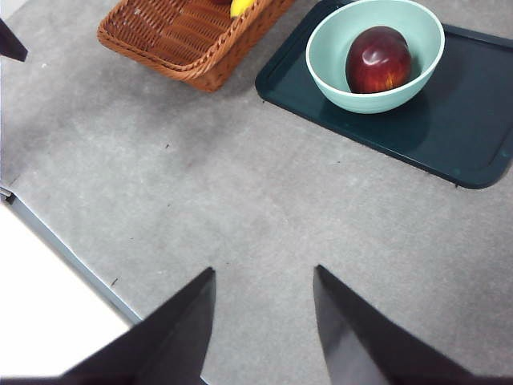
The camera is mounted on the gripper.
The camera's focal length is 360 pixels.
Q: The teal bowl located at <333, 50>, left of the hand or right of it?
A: right
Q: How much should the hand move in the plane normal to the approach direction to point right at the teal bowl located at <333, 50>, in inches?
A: 2.8 right, 2.9 up
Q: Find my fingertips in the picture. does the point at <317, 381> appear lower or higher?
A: lower
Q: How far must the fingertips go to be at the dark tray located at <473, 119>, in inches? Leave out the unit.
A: 11.7
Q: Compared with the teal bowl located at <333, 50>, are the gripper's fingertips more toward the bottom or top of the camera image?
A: bottom
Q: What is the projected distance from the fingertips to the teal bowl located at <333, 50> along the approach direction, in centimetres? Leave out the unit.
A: 29.3
